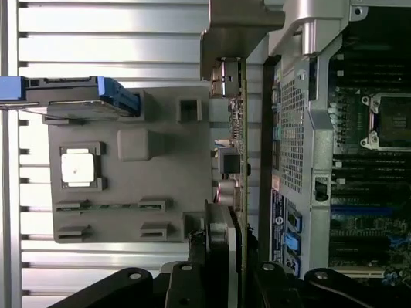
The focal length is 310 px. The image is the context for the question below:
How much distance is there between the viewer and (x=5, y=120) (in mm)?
419

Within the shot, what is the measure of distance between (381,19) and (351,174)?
195 millimetres

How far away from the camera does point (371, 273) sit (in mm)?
389

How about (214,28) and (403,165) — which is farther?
(403,165)

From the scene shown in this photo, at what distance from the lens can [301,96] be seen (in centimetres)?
28.1

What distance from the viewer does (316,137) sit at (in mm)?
245

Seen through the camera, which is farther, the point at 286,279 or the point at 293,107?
the point at 293,107

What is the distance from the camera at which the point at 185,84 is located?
1.355 ft

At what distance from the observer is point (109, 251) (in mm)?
424

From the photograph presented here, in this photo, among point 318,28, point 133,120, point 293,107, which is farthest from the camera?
point 133,120

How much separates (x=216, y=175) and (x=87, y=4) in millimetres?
293

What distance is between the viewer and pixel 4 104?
261mm

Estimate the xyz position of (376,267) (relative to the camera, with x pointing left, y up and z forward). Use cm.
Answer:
(-22.6, -15.0, 39.6)

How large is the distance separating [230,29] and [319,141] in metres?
0.17

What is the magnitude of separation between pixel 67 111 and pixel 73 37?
6.43 inches

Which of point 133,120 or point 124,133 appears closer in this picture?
point 124,133

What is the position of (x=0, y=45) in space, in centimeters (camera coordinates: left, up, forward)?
(28.1, 14.9, 41.4)

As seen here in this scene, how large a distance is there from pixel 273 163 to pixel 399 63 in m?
0.21

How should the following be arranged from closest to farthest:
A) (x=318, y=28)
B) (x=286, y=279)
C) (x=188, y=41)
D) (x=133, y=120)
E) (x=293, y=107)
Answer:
1. (x=286, y=279)
2. (x=318, y=28)
3. (x=293, y=107)
4. (x=133, y=120)
5. (x=188, y=41)

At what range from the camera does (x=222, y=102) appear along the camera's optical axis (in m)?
0.41

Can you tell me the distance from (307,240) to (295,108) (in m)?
0.13

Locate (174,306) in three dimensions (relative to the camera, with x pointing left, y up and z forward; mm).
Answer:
(9, -42, 83)

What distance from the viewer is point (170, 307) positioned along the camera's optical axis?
0.08 meters
